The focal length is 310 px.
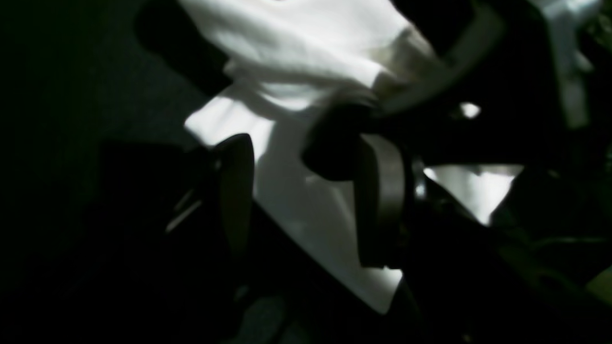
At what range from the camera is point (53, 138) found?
177 mm

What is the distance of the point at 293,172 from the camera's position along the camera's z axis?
0.183 metres

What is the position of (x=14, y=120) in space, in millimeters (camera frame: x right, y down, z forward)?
(-164, -29, 175)

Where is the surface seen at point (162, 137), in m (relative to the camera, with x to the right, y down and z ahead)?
(-0.086, -0.020, 0.188)

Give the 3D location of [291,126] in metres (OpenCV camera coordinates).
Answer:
(-0.008, -0.027, 0.183)

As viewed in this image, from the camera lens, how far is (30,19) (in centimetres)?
18.5

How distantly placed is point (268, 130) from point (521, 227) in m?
0.187

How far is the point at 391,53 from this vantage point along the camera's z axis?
0.182m

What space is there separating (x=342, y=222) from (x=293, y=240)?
31mm

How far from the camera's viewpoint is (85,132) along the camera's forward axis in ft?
0.593

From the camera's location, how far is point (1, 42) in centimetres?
18.1

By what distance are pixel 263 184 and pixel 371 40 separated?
105mm

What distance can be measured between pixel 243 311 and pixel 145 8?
19.6 centimetres

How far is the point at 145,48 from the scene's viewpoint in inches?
7.63

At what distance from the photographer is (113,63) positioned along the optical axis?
190 mm

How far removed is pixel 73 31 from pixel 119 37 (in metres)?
0.026

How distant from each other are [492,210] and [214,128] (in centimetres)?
18.9

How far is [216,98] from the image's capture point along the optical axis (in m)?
0.192
